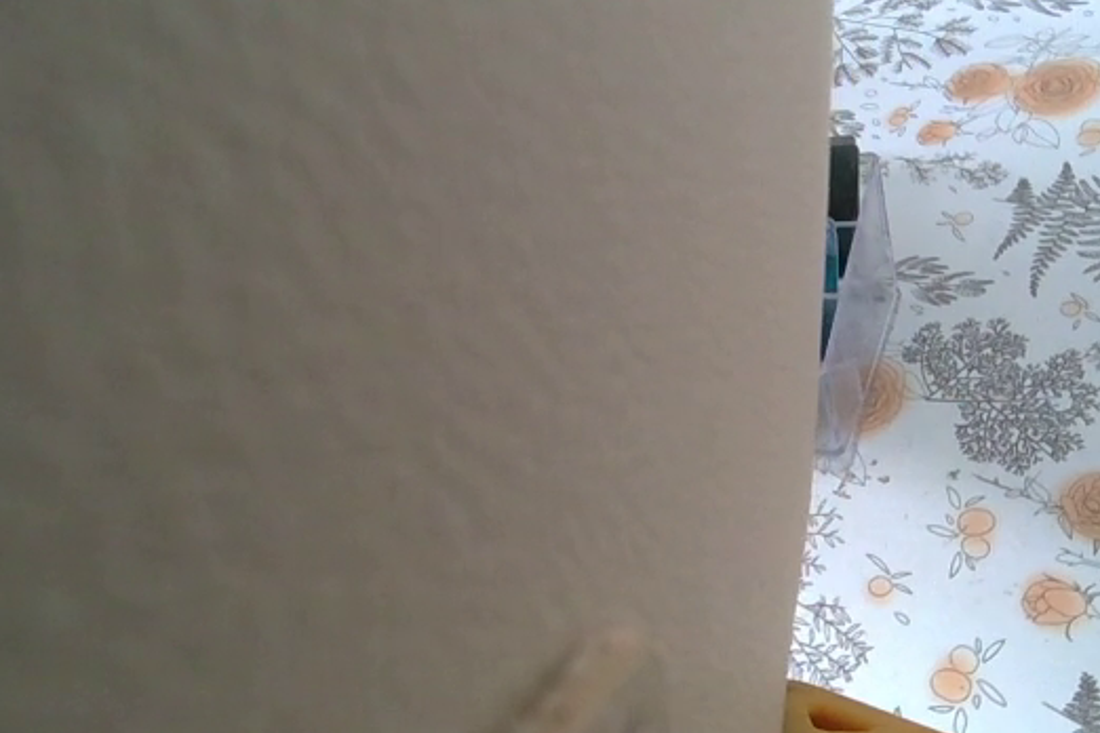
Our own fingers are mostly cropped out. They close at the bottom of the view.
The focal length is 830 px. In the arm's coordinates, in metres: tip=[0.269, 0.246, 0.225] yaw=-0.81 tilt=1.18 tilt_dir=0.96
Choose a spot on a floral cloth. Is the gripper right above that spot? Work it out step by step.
Floral cloth: at (1096, 340)
Going straight down, the gripper lands: below the picture
Gap right in the picture ≈ 0.103 m
Gap up in the picture ≈ 0.195 m
Picture right, in the arm's axes = (cos(yaw), sin(yaw)) = (cos(-0.81), sin(-0.81)) = (0.689, -0.724)
Picture up, in the arm's axes = (-sin(yaw), cos(yaw)) = (0.724, 0.689)
Move = gap right × picture right + gap up × picture up = 0.103 × (0.689, -0.724) + 0.195 × (0.724, 0.689) = (0.212, 0.060) m
Goal = tip + move = (0.269, 0.246) + (0.212, 0.060) = (0.481, 0.306) m
Length of the move = √(0.212² + 0.060²) = 0.220 m
Lined up (within 0.02 m)? 0.220 ≥ 0.02, so no
